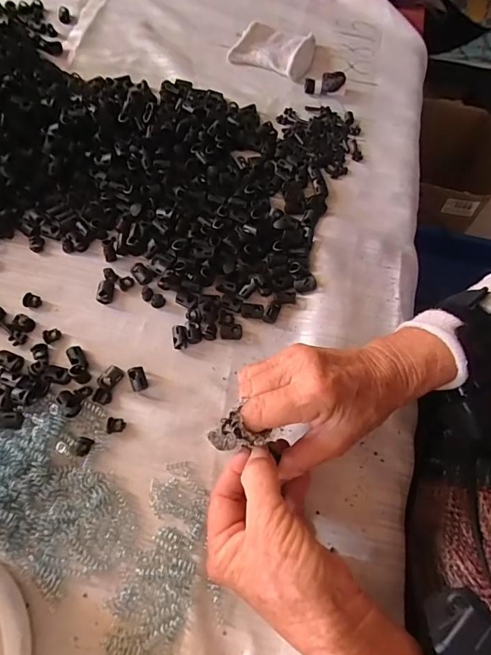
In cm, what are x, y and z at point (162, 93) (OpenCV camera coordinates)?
(-9.2, -26.3, 45.8)

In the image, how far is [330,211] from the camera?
0.403m

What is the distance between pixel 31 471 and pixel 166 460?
94mm

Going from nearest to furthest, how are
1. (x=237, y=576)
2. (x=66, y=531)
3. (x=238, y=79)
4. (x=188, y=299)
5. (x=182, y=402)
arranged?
(x=237, y=576) < (x=66, y=531) < (x=182, y=402) < (x=188, y=299) < (x=238, y=79)

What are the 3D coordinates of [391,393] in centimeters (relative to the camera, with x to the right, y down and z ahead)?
(9.8, 4.3, 27.2)

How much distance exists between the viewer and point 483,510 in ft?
0.961

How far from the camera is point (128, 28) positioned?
1.685ft

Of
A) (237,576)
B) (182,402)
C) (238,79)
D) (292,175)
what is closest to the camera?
(237,576)

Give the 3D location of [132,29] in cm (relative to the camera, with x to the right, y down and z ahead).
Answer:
(-14.0, -37.3, 51.2)

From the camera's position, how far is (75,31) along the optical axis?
0.509 metres

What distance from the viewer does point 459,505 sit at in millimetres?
311

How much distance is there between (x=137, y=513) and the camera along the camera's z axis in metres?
0.299

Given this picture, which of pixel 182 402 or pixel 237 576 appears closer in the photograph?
pixel 237 576

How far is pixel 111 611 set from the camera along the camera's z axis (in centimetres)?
27.4

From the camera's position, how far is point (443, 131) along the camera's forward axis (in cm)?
70.7

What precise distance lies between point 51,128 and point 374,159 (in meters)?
0.327

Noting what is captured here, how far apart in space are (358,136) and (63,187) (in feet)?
1.016

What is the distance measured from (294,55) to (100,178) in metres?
0.268

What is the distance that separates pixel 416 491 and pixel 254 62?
496 mm

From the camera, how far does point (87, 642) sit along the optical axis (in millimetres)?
269

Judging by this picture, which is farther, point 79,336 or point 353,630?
point 79,336

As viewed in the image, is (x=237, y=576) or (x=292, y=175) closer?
(x=237, y=576)

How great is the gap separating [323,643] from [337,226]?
323mm
